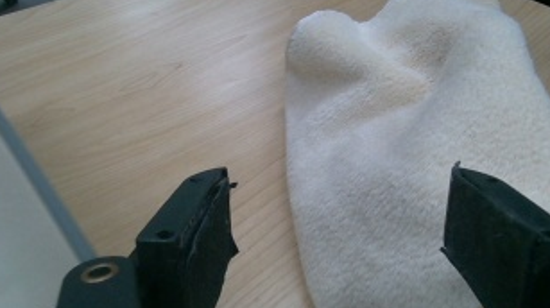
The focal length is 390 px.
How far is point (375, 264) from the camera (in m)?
0.18
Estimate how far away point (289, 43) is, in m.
0.27
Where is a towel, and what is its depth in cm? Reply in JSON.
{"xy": [416, 95], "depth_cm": 21.8}
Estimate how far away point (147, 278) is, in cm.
7.1
